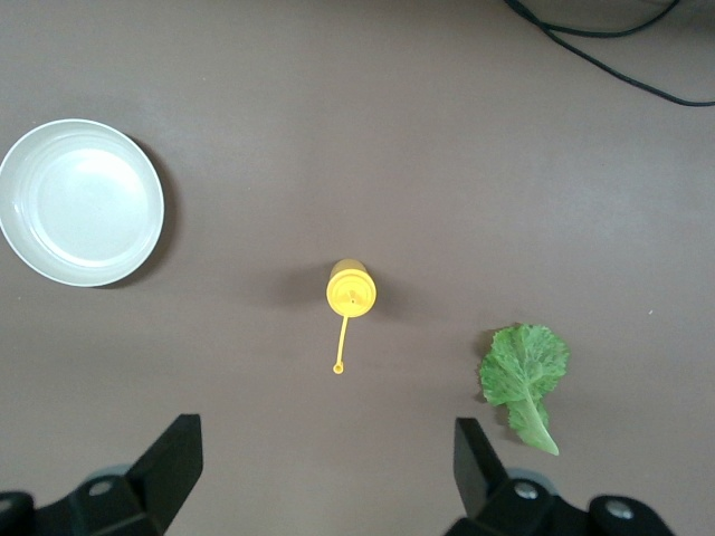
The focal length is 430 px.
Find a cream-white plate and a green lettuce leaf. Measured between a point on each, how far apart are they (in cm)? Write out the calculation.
Cream-white plate: pixel (79, 202), depth ≈ 53.4 cm
Green lettuce leaf: pixel (523, 374), depth ≈ 55.7 cm
Offset across the image ≈ 60.2 cm
Depth offset = 55.7 - 53.4 = 2.3 cm
Distance = √(offset across the image² + depth offset²) = √(60.2² + 2.3²) = 60.2 cm
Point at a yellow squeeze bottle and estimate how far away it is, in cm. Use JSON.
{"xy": [351, 286], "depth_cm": 40.8}
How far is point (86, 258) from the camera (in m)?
0.542
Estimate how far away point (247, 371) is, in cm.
57.0
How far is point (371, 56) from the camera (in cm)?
52.9
